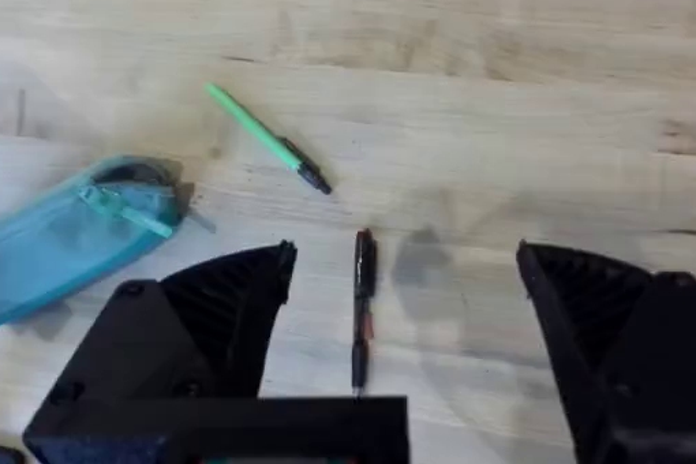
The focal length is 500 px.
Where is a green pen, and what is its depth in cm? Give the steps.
Pixel: (276, 142)
Opposite edges: (208, 83), (331, 191)
Apparent size = sqrt((331 - 208)^2 + (191 - 83)^2) = 164 px
Actual size: about 14.9 cm
Depth = focal length * actual size / apparent size = 500 * 14.9 / 164 = 45.4 cm
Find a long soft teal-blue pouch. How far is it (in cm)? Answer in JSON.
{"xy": [45, 249], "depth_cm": 38.7}
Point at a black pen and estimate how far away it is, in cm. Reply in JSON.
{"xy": [366, 251], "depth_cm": 41.3}
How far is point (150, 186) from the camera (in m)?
0.40
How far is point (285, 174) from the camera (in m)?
0.43
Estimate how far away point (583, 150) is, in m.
0.40
